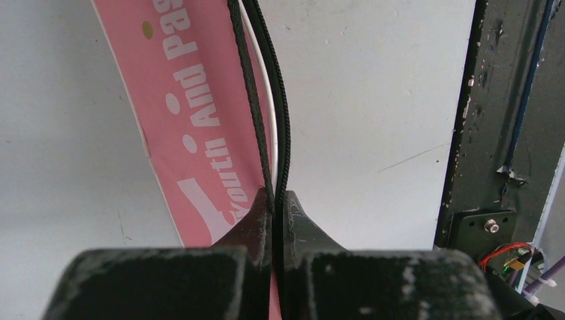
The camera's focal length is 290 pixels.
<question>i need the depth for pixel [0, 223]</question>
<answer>23.2 cm</answer>
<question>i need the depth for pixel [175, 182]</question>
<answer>23.6 cm</answer>
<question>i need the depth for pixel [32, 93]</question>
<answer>20.6 cm</answer>
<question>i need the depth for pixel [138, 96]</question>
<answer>21.6 cm</answer>
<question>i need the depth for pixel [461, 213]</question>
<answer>30.4 cm</answer>
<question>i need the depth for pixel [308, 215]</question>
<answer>27.4 cm</answer>
